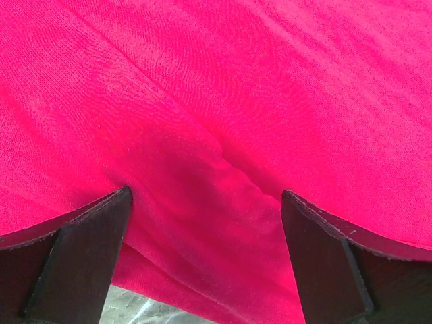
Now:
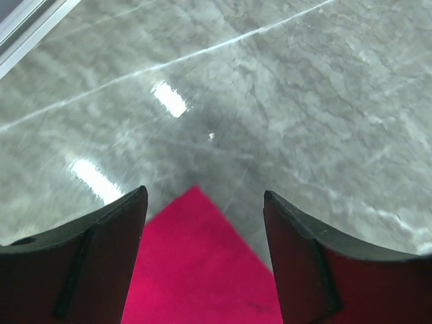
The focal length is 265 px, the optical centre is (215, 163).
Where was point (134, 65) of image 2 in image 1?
out of view
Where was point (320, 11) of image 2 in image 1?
out of view
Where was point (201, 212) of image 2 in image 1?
out of view
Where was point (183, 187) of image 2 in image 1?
out of view
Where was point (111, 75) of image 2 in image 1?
out of view
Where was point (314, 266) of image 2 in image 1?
on the gripper
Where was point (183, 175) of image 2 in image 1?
out of view
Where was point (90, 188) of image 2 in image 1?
out of view
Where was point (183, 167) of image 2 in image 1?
out of view
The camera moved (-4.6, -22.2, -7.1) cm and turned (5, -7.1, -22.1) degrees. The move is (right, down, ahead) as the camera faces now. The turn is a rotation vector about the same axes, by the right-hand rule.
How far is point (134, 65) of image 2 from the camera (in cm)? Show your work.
In image 1: out of view, so can't triangulate
Estimated depth ≈ 18.1 cm
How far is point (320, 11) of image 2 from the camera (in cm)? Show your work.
In image 1: out of view, so can't triangulate
Estimated depth ≈ 18.8 cm
